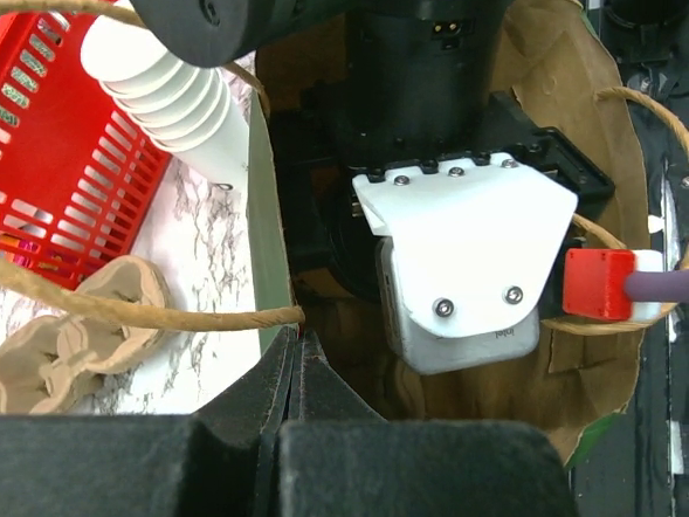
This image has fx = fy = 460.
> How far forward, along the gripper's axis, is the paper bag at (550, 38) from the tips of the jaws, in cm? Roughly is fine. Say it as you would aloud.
Fourteen centimetres.
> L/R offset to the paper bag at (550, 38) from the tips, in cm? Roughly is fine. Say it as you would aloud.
Right eleven centimetres.
